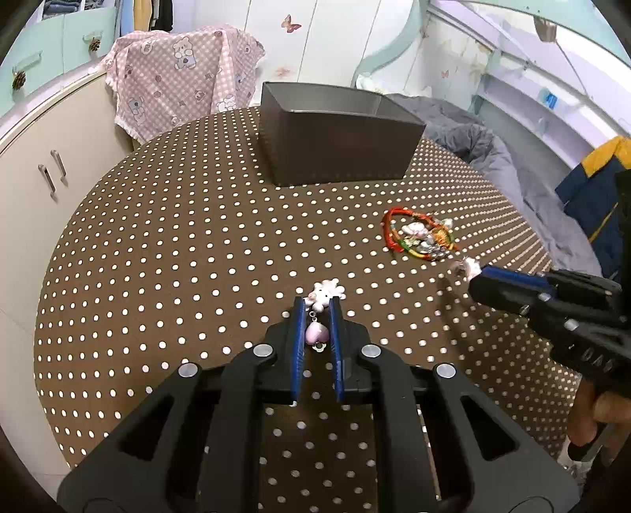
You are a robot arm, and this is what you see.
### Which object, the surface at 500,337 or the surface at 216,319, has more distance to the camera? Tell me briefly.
The surface at 500,337 is deeper.

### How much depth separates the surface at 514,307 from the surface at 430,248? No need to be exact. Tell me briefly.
It's 8 centimeters farther away.

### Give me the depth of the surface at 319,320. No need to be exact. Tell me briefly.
I'd say 12 centimeters.

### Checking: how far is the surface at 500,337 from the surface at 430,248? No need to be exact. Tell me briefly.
Estimated: 9 centimeters.

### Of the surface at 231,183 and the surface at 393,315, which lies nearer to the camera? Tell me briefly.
The surface at 393,315 is the nearer one.

